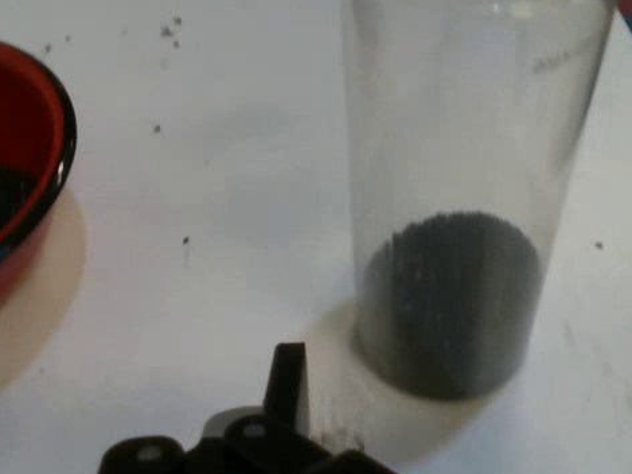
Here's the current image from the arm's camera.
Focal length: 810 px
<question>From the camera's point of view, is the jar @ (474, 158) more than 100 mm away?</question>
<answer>Yes</answer>
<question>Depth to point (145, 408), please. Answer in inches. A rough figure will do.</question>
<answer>Around 12 in.</answer>
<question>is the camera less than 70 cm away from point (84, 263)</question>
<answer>Yes</answer>
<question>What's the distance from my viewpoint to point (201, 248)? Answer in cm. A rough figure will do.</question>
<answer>34 cm from the camera.</answer>
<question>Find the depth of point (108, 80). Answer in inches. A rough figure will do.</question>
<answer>16 in, roughly.</answer>
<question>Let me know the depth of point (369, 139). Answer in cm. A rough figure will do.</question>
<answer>Close to 21 cm.</answer>
